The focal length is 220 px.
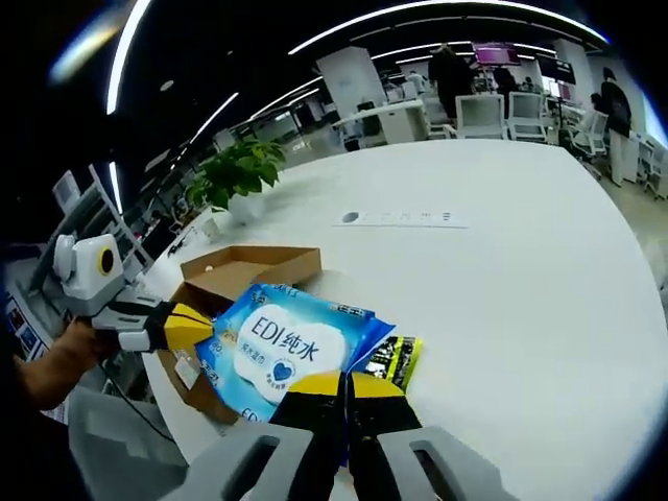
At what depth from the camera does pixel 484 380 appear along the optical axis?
0.568ft

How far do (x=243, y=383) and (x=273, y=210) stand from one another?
2.253 feet

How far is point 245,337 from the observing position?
17.6 centimetres

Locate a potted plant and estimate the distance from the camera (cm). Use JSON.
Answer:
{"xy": [234, 172], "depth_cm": 59.6}

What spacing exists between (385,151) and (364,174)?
0.783ft

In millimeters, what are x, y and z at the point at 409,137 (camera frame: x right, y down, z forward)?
(887, -1780, 2521)

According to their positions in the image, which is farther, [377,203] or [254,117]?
[254,117]

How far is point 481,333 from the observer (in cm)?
21.1

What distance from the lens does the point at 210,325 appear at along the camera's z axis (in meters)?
0.177

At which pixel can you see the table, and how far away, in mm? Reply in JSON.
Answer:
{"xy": [501, 261], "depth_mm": 264}

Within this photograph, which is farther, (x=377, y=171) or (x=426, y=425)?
(x=377, y=171)

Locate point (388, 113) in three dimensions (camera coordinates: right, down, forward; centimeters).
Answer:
(59.2, -206.4, 236.5)

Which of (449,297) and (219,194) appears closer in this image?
(449,297)

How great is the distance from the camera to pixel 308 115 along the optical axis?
4.805 meters

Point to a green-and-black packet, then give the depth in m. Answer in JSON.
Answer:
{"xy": [395, 358], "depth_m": 0.230}

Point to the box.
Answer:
(245, 266)

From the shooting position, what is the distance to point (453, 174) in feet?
1.597

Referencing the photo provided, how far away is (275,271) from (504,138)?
215.7 cm

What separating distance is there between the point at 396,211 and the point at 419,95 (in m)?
5.392

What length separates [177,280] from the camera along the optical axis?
0.691 meters

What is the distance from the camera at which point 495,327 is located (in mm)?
208
